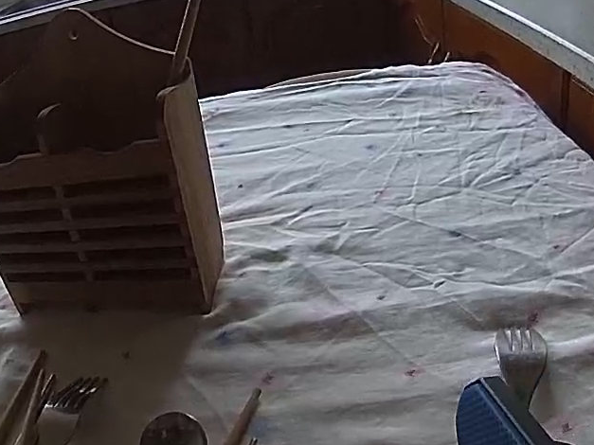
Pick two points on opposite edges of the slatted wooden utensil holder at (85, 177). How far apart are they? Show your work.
Actual size ≈ 19.1 cm
Opposite edges: (52, 19), (107, 309)
Apparent size = √((107 - 52)² + (309 - 19)²) = 295 px
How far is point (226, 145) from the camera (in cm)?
57.2
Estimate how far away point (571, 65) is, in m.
0.519
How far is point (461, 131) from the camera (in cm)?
50.4
